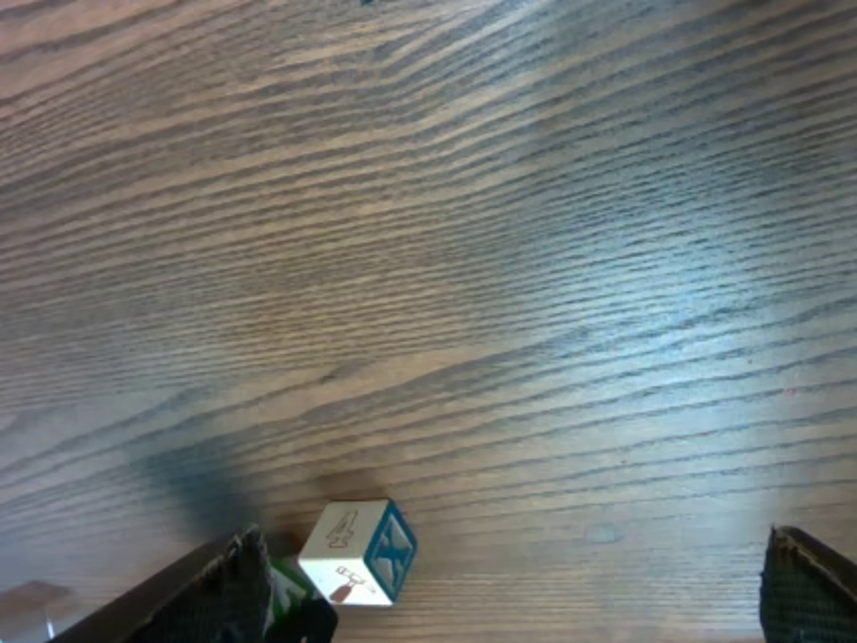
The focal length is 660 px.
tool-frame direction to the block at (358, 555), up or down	Down.
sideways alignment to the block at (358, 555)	Left by 2.3 in.
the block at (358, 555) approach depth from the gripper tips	4.5 in.
